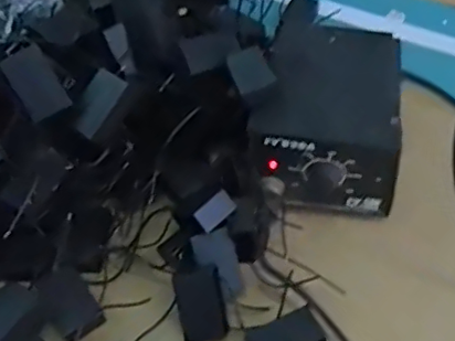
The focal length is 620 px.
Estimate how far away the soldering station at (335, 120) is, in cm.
51.1
